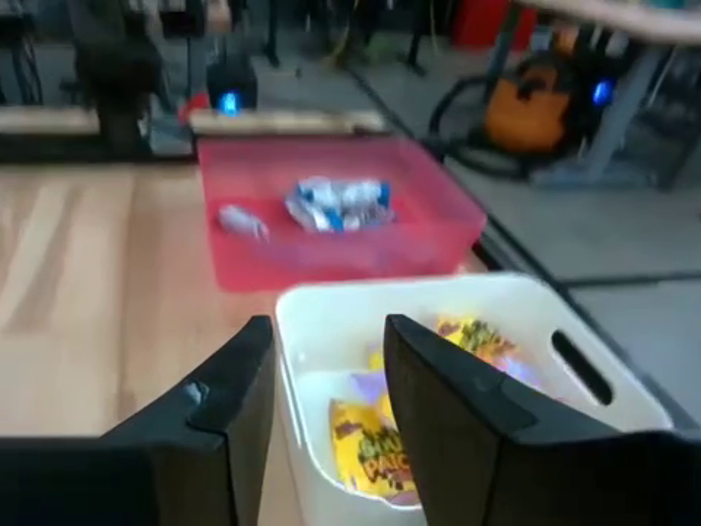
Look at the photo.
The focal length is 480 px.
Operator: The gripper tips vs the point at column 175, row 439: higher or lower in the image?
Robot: higher
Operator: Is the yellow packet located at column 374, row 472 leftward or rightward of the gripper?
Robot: right
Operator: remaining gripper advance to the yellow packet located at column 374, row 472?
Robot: 4.6 in
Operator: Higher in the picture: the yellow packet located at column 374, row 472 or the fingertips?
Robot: the fingertips
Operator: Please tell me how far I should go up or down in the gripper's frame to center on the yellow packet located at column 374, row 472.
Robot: down 6.1 in
